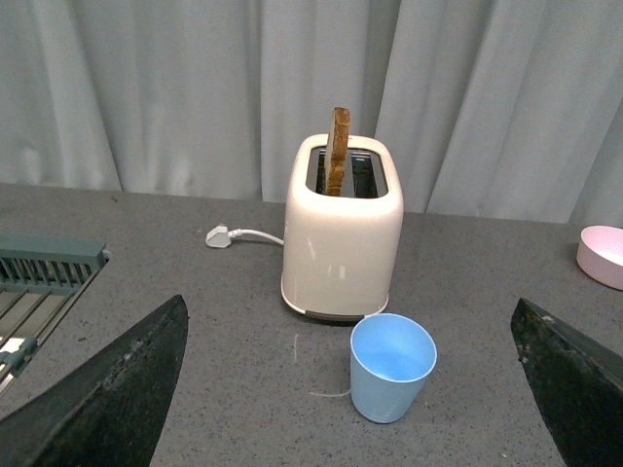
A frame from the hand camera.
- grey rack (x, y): (38, 282)
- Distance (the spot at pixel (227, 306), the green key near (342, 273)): green key not found
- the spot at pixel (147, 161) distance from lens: 0.723 m
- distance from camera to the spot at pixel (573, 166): 0.660 m
